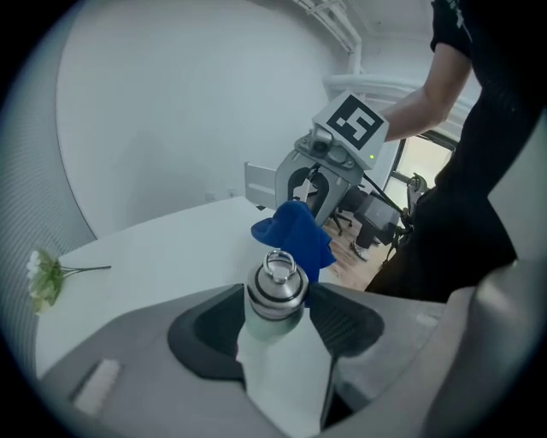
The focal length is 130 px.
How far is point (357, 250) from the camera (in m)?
1.541
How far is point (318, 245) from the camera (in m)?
0.145
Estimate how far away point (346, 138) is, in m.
0.123
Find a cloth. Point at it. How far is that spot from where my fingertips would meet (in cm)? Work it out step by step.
Where the fingertips would meet: at (283, 279), depth ≈ 11.0 cm
Cloth: at (293, 230), depth ≈ 15.3 cm
Ahead = object depth − fingertip depth = 15.3 − 11.0 = 4.3 cm
Right of the fingertips ≈ 1.4 cm
Down from the fingertips ≈ -4.1 cm
Total distance = √(ahead² + right² + down²) = √(4.3² + 1.4² + (-4.1)²) = 6.1 cm
